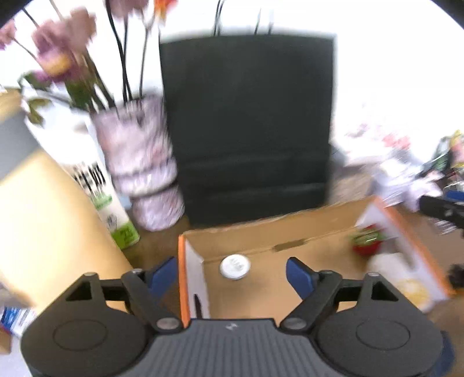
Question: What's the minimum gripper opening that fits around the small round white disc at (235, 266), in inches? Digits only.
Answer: 1.8

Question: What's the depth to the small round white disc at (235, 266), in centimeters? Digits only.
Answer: 30.8

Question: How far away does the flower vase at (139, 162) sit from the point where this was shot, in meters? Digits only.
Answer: 0.296

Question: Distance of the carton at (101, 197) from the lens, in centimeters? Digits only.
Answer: 29.3

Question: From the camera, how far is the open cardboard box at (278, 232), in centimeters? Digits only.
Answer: 31.9

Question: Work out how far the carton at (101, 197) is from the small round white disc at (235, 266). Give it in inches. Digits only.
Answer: 9.2

